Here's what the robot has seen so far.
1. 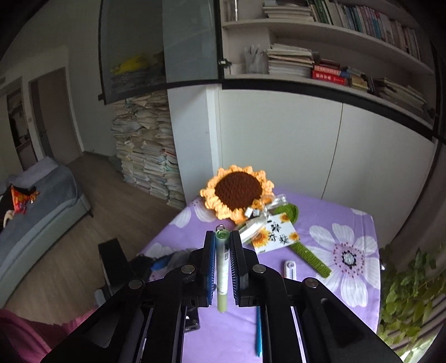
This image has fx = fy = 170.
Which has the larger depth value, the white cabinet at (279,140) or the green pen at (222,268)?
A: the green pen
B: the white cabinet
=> B
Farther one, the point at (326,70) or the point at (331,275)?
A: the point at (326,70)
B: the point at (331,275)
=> A
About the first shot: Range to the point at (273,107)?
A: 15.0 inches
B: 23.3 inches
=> B
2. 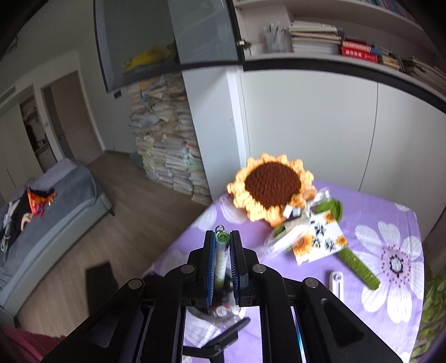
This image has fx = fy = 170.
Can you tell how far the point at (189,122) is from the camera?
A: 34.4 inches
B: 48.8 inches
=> A
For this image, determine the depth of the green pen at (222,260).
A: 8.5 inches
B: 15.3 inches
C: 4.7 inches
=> C
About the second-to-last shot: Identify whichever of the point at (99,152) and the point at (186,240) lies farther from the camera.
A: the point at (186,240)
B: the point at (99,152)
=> B
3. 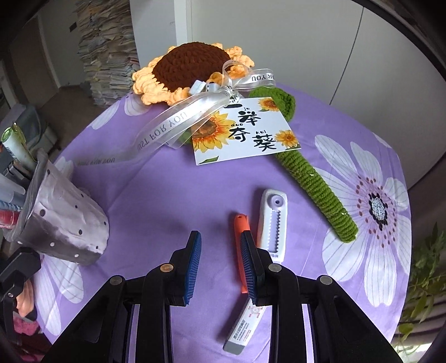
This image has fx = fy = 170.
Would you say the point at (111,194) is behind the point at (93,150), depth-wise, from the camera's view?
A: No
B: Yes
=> A
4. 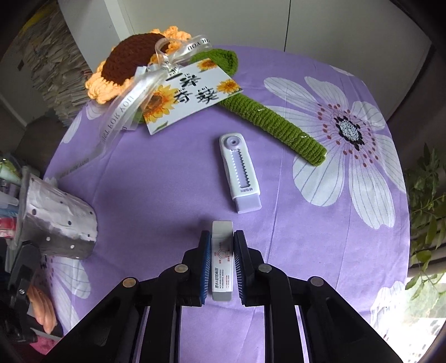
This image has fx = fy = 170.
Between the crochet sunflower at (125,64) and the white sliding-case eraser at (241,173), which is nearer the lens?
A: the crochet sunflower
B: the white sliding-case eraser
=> B
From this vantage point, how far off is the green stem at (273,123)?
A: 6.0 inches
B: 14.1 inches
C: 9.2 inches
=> A
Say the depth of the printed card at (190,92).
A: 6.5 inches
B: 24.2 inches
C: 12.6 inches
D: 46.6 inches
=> A
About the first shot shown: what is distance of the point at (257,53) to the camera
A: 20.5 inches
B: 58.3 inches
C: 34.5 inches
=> A
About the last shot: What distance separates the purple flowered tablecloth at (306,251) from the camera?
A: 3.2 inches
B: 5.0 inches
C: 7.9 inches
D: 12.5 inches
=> B
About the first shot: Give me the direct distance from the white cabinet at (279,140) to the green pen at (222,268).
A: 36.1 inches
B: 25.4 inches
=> B
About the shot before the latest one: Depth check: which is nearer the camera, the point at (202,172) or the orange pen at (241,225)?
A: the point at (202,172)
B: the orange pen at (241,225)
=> B
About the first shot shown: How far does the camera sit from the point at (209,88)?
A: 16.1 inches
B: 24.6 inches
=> B
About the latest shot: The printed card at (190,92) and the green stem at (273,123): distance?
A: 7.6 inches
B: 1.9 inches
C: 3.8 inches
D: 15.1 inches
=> C
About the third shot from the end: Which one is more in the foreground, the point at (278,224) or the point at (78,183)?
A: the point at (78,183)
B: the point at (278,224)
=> B
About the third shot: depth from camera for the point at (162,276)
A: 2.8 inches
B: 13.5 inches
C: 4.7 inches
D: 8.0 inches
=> A
